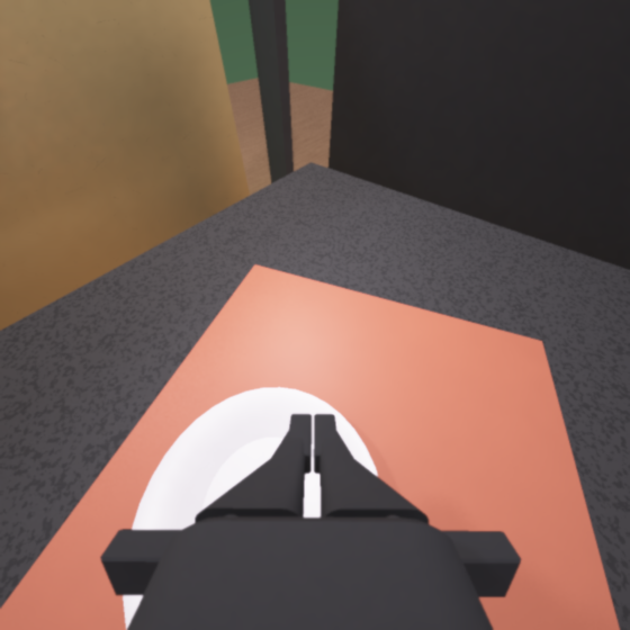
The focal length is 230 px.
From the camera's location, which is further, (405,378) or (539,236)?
(539,236)

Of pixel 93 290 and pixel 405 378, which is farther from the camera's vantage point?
pixel 93 290

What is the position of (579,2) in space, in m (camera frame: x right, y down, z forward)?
(0.273, -0.322, 0.237)

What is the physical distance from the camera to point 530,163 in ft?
1.086

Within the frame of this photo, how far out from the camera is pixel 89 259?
421mm

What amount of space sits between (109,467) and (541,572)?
0.892ft

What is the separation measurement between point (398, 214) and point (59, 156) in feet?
1.652

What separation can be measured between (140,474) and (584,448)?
1.032 feet

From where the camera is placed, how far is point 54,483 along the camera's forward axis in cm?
15.0

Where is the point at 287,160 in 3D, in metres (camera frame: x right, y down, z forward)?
(-0.188, -1.053, 1.567)

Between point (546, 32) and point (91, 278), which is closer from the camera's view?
point (546, 32)

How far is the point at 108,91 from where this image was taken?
0.341 metres

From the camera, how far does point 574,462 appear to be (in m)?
0.162

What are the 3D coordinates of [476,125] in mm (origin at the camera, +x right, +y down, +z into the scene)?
(237, -279, 338)

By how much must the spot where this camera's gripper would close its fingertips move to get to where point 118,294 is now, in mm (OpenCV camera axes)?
(-208, -68, 145)

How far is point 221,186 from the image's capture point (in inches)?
21.96

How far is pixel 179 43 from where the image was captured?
377mm

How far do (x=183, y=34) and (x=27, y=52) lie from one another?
0.716 ft

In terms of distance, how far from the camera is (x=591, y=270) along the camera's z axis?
0.282 metres

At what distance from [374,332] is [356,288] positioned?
0.059 meters

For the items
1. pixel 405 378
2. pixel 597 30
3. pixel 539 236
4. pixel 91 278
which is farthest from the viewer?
pixel 91 278

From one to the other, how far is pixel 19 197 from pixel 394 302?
0.527 m

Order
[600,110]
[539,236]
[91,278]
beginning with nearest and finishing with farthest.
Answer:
[600,110] < [539,236] < [91,278]

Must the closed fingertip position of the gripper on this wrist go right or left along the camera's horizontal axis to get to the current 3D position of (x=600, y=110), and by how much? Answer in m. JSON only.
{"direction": "right", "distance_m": 0.336}

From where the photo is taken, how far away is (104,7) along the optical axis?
30.2 centimetres

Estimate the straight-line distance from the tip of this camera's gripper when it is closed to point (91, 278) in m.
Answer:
0.556
